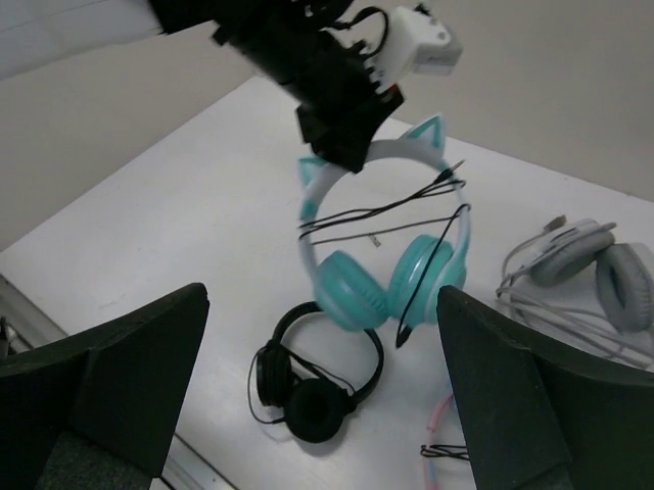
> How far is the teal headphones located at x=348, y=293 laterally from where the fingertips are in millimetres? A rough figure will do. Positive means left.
-17
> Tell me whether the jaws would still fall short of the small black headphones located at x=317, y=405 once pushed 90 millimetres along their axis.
No
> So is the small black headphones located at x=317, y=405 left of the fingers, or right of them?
left
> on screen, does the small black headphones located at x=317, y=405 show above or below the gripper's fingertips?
Below
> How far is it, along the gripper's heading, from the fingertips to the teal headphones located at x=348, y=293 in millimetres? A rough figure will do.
123
